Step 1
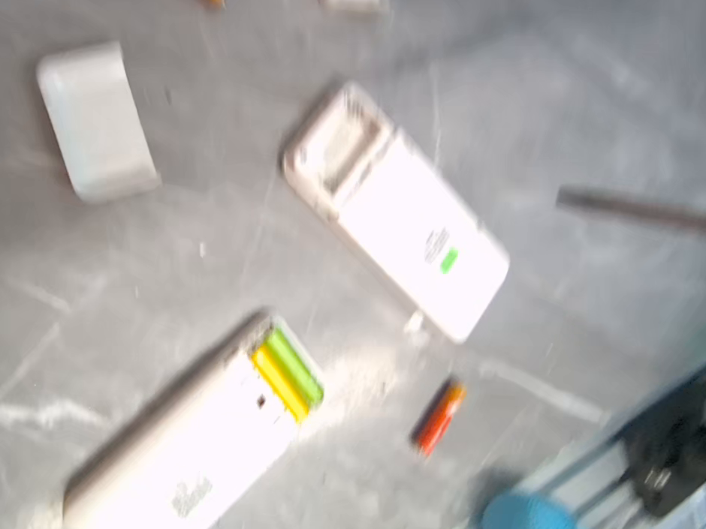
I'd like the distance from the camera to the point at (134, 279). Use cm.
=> 22.2
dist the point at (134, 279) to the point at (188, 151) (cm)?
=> 6.2
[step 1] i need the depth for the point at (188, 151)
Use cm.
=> 23.3
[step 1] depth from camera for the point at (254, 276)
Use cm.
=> 25.0
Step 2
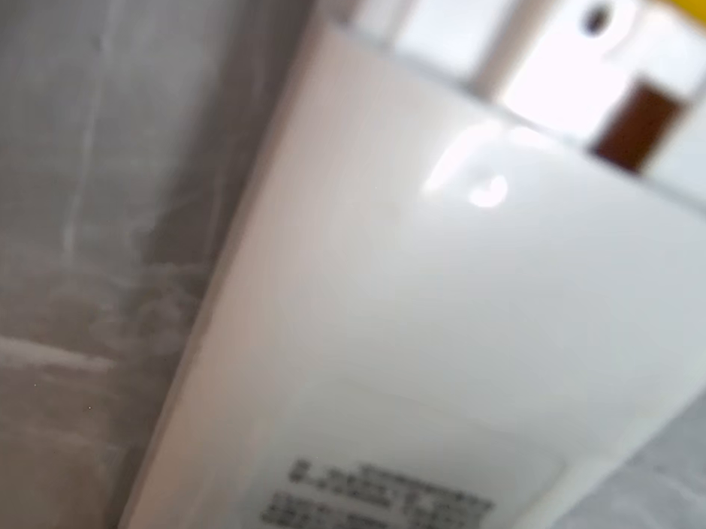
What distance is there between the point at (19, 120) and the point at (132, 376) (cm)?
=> 3.6
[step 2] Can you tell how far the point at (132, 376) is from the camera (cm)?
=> 7.0
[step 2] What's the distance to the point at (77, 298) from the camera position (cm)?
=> 6.3
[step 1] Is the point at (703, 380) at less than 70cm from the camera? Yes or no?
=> yes
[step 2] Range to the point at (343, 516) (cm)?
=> 6.5
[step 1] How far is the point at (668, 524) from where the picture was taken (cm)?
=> 40.8
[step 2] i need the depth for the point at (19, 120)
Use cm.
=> 5.1
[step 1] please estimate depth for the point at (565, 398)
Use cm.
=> 35.5
